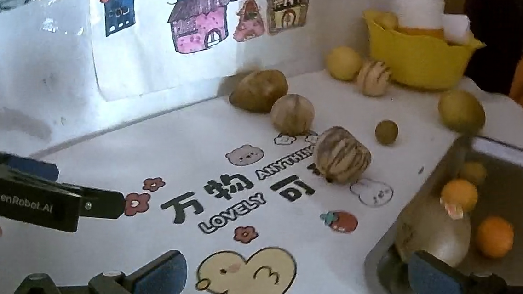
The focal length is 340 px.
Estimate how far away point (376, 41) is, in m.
0.520
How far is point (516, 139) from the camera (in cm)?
43.5
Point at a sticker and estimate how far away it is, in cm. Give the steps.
Pixel: (253, 284)
Edges: (195, 285), (294, 277)
Apparent size = √((294 − 195)² + (285 − 277)²) = 99 px
Real size ≈ 7.0 cm
Depth = focal length × real size ÷ apparent size = 340 × 7.0 ÷ 99 = 24.0 cm
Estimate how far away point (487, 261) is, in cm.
24.9
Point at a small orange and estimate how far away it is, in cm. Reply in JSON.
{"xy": [494, 239], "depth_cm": 24.3}
